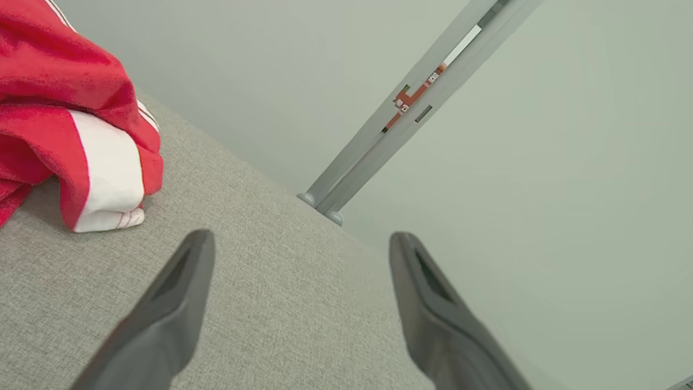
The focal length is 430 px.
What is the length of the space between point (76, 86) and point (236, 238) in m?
0.158

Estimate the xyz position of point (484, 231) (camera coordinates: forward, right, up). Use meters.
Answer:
(0.861, 0.265, -0.072)

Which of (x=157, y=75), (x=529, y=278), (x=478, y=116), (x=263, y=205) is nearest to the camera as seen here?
(x=263, y=205)

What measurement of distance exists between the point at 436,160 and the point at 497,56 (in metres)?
0.190

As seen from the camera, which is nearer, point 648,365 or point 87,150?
point 87,150

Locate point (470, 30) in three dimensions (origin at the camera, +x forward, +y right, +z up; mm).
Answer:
(699, 189, 252)

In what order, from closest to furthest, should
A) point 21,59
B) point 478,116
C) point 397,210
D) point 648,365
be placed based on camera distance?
point 21,59
point 478,116
point 397,210
point 648,365

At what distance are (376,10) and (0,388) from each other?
66.0cm

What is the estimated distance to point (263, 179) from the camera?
454mm

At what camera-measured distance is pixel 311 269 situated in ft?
1.217

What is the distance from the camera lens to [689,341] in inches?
40.25

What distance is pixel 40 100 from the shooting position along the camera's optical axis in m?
0.214

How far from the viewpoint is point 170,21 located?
2.155ft

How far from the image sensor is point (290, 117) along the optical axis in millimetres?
740

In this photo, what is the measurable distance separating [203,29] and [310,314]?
0.534m

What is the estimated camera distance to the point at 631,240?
0.887m

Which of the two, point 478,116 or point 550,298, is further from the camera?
point 550,298

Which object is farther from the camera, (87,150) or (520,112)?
(520,112)

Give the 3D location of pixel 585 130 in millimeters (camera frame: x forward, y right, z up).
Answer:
(776, 400, 108)

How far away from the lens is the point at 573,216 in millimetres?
855

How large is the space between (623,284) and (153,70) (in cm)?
100.8

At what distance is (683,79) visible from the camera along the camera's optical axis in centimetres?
74.9

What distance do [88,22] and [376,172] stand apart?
1.803 ft
